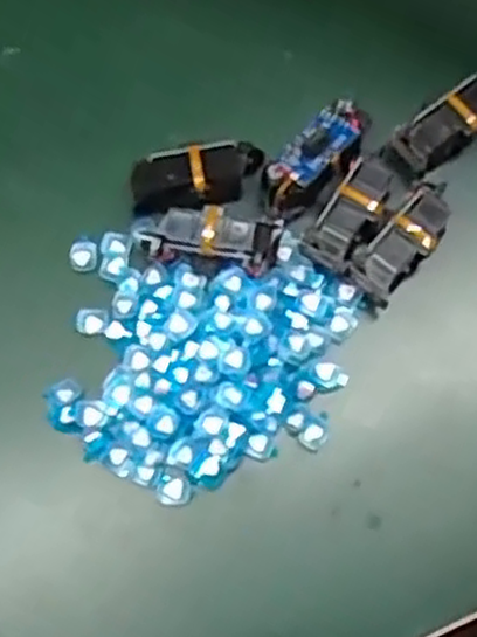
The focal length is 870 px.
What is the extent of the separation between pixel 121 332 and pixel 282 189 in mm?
86

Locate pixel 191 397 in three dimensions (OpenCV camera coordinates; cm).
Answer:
(-1.8, 3.0, 33.1)

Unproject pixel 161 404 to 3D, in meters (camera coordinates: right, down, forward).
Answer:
(-0.029, 0.033, 0.331)

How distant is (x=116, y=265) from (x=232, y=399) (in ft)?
0.24

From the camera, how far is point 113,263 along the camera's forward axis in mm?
353

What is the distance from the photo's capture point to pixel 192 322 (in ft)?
1.11

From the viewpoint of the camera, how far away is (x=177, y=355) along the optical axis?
1.098ft

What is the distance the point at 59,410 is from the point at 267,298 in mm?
92

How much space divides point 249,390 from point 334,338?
4.2 cm

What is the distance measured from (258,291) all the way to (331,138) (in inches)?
2.70

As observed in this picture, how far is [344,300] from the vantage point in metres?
0.35

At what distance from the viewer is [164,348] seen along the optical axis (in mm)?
337

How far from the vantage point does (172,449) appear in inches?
12.96

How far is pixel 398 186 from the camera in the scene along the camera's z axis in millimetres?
368

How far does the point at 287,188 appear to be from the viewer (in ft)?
1.14

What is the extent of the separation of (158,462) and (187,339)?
0.158 ft

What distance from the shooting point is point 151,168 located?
0.35 m

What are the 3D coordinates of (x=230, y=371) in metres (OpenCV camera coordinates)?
(-0.003, 0.020, 0.331)
